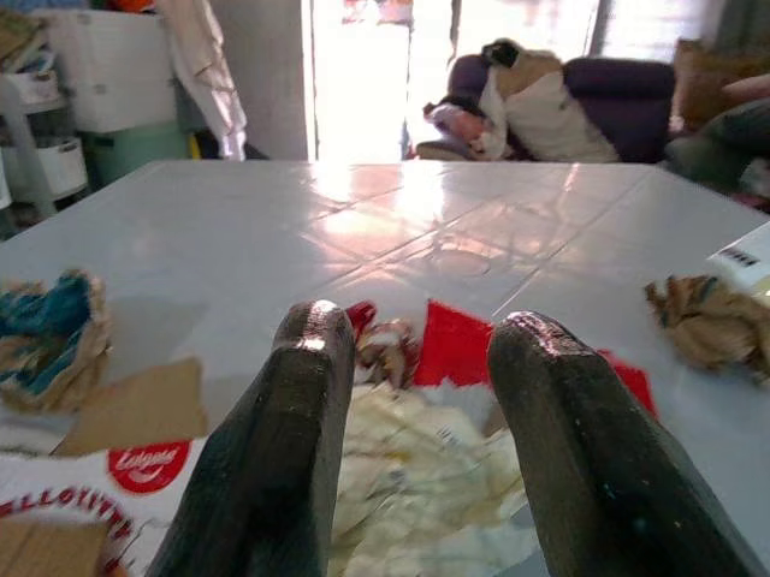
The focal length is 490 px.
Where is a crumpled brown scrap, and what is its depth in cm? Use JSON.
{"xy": [710, 323], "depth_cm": 26.8}
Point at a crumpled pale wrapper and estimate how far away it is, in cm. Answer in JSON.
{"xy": [422, 481], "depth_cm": 16.2}
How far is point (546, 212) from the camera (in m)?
0.561
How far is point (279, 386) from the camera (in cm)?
6.8
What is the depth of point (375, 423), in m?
0.180
